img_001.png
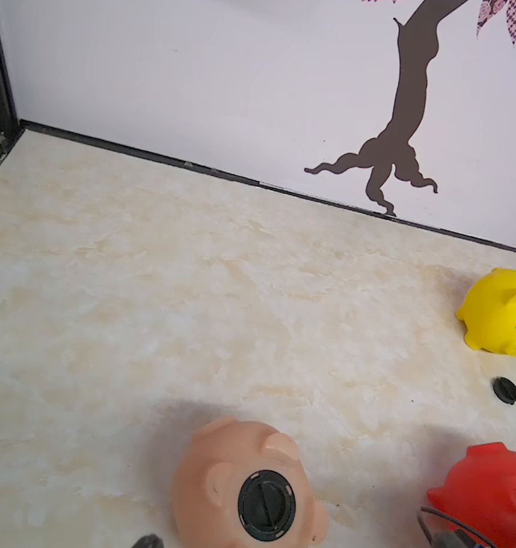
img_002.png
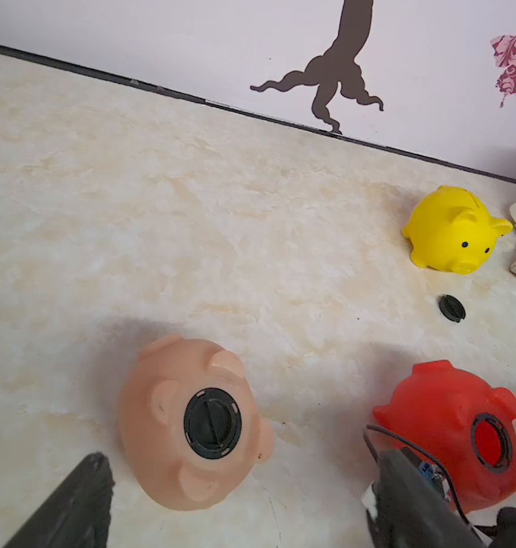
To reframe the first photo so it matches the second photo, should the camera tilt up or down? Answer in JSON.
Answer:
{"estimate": "down"}
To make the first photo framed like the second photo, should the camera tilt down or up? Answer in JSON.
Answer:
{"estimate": "down"}
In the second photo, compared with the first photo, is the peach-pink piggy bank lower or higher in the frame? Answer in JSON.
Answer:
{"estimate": "higher"}
